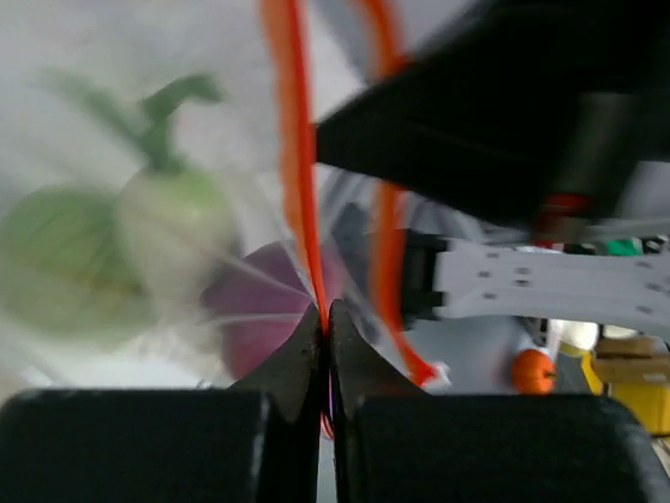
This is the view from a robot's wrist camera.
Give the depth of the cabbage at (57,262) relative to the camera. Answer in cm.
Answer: It's roughly 32.2 cm from the lens.
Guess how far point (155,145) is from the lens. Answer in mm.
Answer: It's 376 mm away.
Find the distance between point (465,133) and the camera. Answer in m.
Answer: I'd estimate 0.141 m.
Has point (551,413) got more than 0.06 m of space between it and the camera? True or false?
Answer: false
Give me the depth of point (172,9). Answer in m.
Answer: Roughly 0.389 m from the viewpoint.
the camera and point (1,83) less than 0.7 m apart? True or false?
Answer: true
